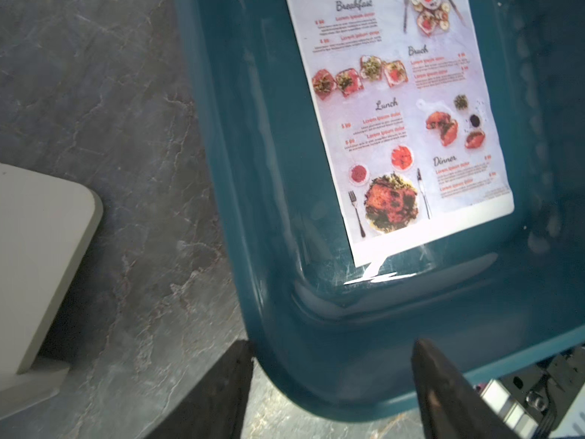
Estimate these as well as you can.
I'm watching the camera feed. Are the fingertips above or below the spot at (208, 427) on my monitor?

In the image, the fingertips are above the spot at (208, 427).

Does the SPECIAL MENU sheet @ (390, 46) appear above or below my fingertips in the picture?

In the picture, the SPECIAL MENU sheet @ (390, 46) is above the fingertips.

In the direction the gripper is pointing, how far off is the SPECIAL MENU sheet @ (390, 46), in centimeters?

Roughly 13.7 cm ahead of the tips.

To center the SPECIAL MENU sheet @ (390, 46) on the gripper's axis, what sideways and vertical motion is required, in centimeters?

The alignment correction needed for the SPECIAL MENU sheet @ (390, 46) in gripper coordinates is 4.3 cm to the right and 10.5 cm up.

